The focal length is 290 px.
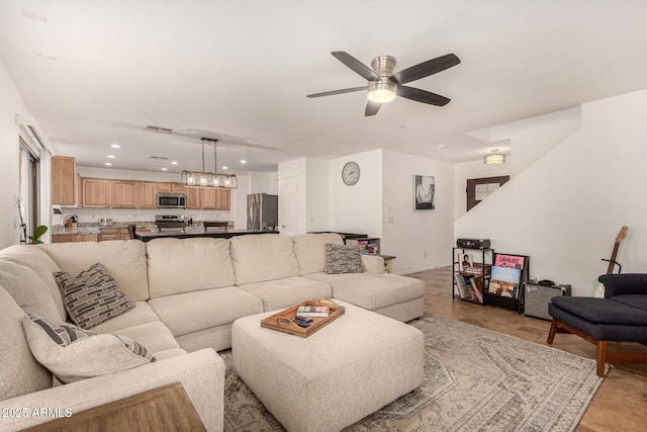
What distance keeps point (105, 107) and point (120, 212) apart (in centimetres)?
552

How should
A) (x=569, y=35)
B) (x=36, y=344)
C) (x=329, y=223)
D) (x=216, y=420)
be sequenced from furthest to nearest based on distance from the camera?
(x=329, y=223), (x=569, y=35), (x=216, y=420), (x=36, y=344)

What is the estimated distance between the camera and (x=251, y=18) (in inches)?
69.6

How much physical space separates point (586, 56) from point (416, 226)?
3.95 meters

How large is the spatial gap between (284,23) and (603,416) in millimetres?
3064

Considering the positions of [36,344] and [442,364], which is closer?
[36,344]

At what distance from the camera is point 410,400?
6.19ft

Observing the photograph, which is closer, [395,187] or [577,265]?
[577,265]

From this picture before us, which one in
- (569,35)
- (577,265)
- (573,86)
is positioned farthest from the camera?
(577,265)

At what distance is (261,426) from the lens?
1657mm

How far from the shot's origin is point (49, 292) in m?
1.58

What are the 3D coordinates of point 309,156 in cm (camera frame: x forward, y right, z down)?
(597, -28, -122)

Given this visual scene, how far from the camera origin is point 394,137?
4.53 m

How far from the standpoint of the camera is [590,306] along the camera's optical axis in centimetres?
232

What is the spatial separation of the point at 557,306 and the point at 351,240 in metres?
2.99

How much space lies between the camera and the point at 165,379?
1.06m

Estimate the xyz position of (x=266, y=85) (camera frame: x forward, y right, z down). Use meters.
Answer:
(2.69, -0.53, -1.20)

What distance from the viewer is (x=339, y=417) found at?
1.52 m

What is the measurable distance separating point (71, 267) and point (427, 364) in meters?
2.90

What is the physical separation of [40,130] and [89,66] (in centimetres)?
236

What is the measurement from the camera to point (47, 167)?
4.70 m

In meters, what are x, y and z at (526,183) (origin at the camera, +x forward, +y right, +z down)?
(3.80, 2.63, -0.42)

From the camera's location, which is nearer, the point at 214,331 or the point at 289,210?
the point at 214,331
